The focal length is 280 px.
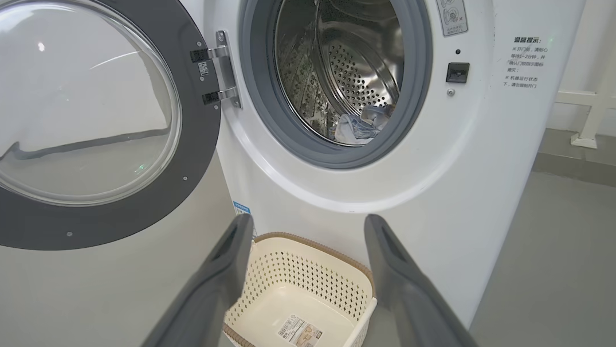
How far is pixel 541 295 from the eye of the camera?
558 millimetres

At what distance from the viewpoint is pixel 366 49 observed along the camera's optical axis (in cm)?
66.5

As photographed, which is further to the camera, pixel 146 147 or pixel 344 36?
pixel 344 36

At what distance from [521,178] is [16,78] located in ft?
2.000

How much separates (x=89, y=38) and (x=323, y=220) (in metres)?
0.462

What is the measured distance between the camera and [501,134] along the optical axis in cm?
30.4

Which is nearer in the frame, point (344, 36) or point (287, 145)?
point (287, 145)

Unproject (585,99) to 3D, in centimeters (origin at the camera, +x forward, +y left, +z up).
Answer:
(84.4, -83.8, 22.3)

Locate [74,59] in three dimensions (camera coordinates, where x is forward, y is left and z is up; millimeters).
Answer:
(357, 311, 152)

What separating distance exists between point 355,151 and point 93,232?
1.482 ft

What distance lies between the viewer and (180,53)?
1.455ft

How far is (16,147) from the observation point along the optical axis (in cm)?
34.7

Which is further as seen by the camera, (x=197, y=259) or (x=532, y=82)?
(x=197, y=259)

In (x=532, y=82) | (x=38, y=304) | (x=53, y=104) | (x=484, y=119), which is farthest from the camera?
(x=38, y=304)

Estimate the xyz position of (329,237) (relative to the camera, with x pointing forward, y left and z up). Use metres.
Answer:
(0.559, -0.042, -0.128)

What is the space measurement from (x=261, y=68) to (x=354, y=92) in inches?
10.76

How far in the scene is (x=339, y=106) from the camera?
662mm

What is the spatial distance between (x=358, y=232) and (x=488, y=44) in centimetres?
33.4

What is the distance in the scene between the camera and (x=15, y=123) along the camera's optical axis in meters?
0.338

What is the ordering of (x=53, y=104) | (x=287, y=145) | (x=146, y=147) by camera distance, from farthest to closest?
(x=287, y=145) > (x=146, y=147) > (x=53, y=104)

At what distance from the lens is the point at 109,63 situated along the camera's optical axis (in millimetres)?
384

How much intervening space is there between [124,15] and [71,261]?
2.369 feet

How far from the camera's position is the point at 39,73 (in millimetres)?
339
